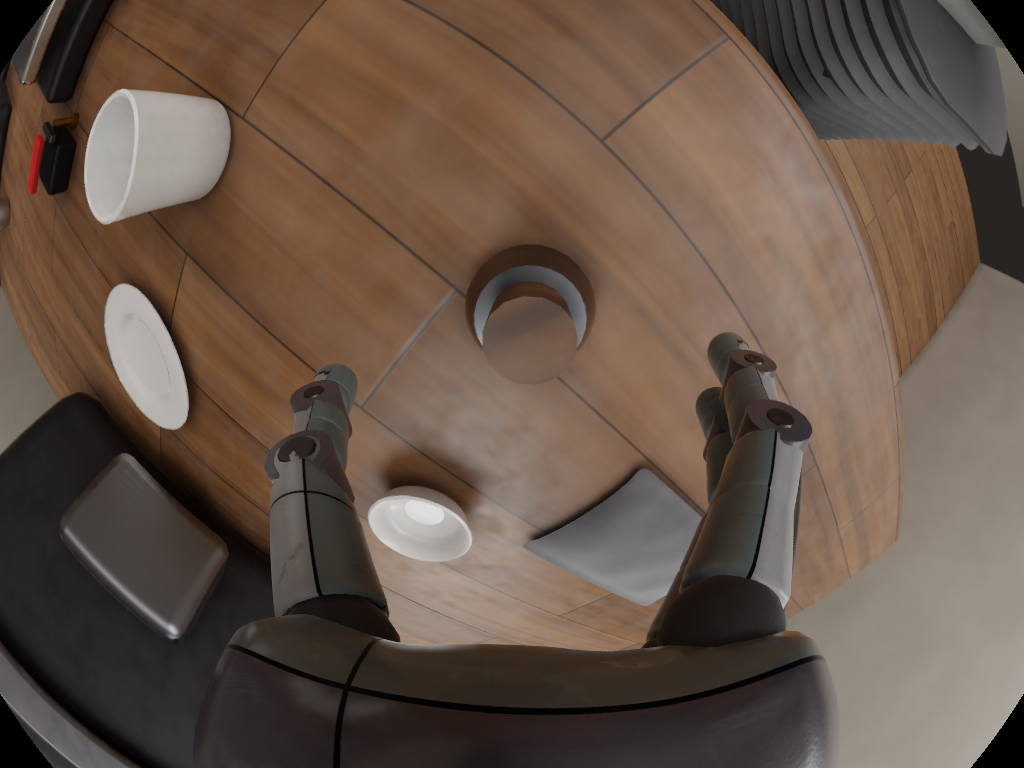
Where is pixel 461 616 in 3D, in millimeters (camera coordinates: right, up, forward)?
(-69, -317, 418)

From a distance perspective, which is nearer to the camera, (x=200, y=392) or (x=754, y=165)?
(x=754, y=165)

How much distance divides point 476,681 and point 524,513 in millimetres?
286

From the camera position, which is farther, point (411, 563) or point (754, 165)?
point (411, 563)

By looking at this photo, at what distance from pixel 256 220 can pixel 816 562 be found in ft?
2.51

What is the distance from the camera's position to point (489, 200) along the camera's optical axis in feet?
0.59

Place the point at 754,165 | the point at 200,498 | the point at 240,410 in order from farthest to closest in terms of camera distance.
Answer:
the point at 200,498 → the point at 240,410 → the point at 754,165

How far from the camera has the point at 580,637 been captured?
445mm

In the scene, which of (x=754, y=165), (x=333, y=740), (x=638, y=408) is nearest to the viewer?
(x=333, y=740)

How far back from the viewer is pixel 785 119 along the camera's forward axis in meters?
0.14

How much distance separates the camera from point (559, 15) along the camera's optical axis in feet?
0.40

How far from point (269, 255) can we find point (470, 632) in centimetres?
53.4

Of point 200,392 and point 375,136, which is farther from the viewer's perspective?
point 200,392

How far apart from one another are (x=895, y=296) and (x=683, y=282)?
6.062 ft

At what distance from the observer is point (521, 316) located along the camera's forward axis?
0.16 m

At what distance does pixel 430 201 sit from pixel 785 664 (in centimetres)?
22.0

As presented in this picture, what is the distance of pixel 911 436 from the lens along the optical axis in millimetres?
946

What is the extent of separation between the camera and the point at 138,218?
17.3 centimetres

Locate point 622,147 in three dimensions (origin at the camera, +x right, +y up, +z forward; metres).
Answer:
(0.060, 0.129, 0.161)

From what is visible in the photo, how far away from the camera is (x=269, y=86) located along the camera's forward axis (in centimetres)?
13.8

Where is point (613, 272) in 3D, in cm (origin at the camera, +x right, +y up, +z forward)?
(5.9, 6.5, 19.7)

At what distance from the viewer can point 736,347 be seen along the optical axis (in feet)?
0.34

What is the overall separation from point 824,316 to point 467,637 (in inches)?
23.58
